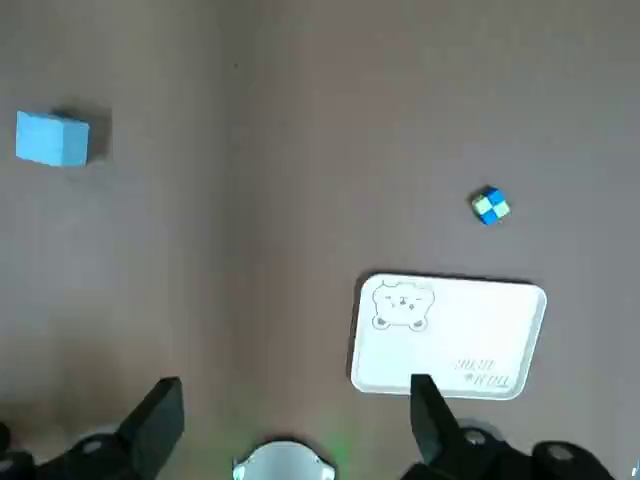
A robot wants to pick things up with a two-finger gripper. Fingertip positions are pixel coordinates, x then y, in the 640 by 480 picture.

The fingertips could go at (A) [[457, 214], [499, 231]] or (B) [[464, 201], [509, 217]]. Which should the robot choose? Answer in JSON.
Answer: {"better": "B", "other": "slips"}

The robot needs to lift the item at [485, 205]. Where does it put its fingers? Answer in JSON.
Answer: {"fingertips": [[471, 218], [506, 193]]}

